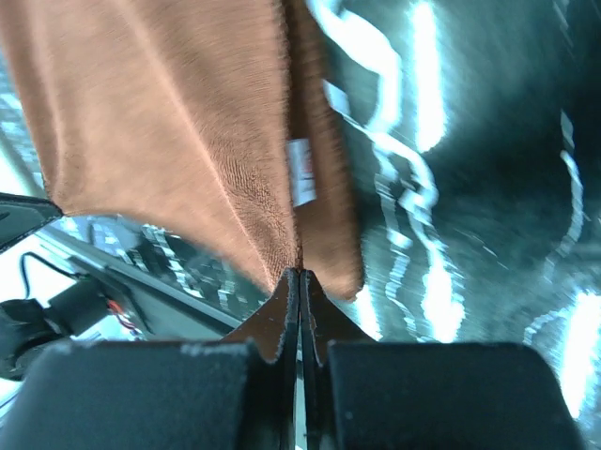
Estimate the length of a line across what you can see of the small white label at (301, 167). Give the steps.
Physical size ≈ 2.4 cm
Opposite edges: (298, 140), (305, 202)
Size in pixels = sqrt((305 - 298)^2 + (202 - 140)^2) = 62 px
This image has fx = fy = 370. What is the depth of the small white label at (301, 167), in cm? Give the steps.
Depth = focal length * physical size / size in pixels = 370 * 2.4 / 62 = 14.3 cm
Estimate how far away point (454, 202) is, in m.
0.120
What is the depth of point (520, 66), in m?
0.089
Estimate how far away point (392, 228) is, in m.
0.141
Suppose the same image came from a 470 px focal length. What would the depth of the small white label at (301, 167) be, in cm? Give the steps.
Depth = focal length * physical size / size in pixels = 470 * 2.4 / 62 = 18.2 cm
